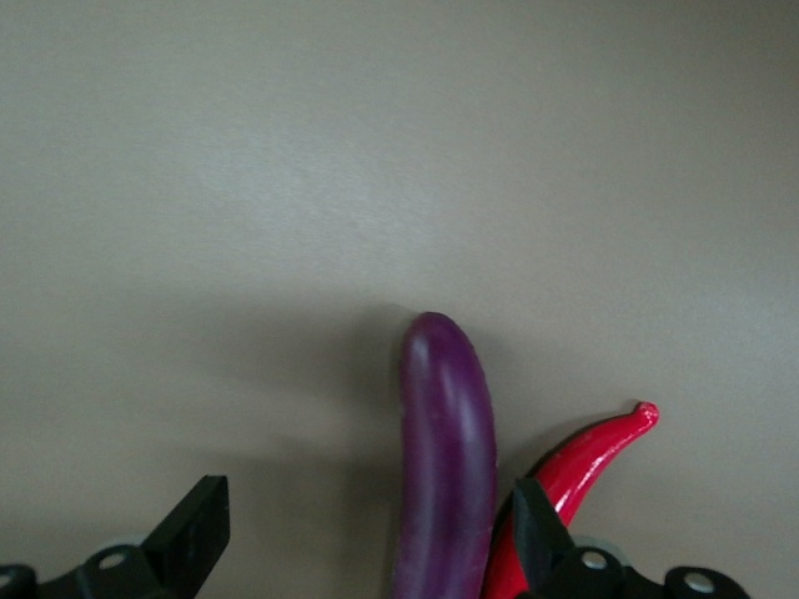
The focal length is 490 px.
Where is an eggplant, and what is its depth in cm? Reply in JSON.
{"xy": [447, 417], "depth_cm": 19.5}
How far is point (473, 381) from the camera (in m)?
0.201
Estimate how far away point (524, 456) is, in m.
0.233
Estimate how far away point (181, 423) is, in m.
0.213
